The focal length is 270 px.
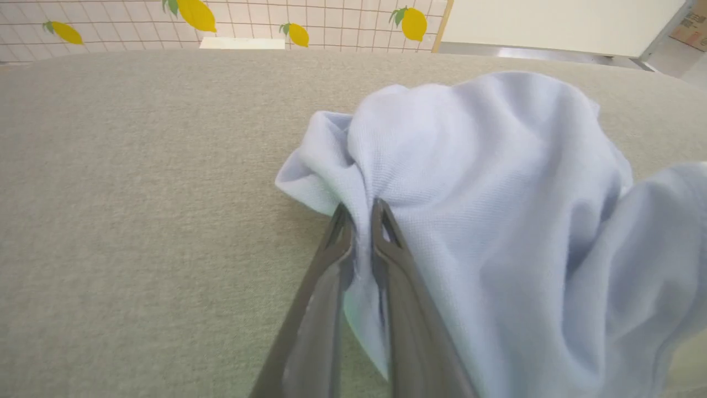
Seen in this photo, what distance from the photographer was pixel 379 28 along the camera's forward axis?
0.782 metres

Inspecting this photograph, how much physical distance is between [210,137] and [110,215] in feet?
0.272

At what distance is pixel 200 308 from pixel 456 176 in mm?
151

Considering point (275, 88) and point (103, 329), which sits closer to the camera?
point (103, 329)

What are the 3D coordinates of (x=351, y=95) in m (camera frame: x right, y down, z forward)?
(-0.001, -0.090, 0.259)

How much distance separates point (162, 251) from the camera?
0.499ft

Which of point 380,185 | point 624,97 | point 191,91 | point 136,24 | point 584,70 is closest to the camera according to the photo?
point 380,185

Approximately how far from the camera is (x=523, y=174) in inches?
5.37

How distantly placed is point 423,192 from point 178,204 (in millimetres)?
151

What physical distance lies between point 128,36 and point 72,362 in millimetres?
891

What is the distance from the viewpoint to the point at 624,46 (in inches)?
44.68

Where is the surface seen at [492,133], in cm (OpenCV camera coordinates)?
(8.2, -3.2, 15.7)

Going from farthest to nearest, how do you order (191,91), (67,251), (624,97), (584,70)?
1. (584,70)
2. (624,97)
3. (191,91)
4. (67,251)

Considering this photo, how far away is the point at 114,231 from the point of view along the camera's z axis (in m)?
0.156

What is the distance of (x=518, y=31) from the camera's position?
3.355ft

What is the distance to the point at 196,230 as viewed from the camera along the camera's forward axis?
16.1 cm

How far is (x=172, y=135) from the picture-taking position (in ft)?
0.674

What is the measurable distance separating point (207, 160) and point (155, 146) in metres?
0.044

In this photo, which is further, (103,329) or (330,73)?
(330,73)

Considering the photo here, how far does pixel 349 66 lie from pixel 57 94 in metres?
0.279

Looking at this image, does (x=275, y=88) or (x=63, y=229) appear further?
(x=275, y=88)

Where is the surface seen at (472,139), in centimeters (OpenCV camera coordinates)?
(7.1, -3.0, 15.9)

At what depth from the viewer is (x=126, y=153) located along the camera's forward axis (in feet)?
0.627
